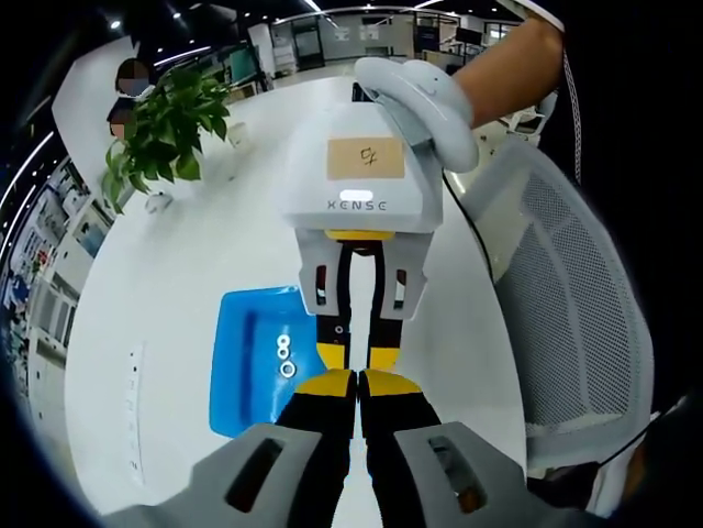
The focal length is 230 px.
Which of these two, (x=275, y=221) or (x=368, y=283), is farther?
(x=275, y=221)

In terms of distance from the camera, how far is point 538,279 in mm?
246

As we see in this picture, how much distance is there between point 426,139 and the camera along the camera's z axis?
0.075 metres

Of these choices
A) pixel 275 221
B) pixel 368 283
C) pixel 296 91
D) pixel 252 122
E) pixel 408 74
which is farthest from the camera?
pixel 296 91

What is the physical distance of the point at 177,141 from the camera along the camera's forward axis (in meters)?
0.296

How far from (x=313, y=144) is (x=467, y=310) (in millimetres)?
263

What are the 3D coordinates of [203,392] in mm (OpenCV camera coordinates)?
(-204, 168, 226)

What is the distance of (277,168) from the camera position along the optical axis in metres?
0.485

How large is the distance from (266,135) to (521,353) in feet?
2.742

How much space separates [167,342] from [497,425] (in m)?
0.473

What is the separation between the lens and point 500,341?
0.234 meters

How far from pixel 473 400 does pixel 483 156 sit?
6.846 ft

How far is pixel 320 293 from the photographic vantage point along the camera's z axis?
6.16 inches

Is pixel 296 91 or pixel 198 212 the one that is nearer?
pixel 198 212

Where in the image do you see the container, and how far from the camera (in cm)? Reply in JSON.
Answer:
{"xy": [244, 364], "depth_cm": 24.3}

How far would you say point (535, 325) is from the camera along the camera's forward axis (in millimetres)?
240

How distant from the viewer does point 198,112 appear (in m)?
0.318

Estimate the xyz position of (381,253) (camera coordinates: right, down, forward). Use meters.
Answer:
(0.016, -0.007, 0.145)

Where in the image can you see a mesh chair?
[571,309]
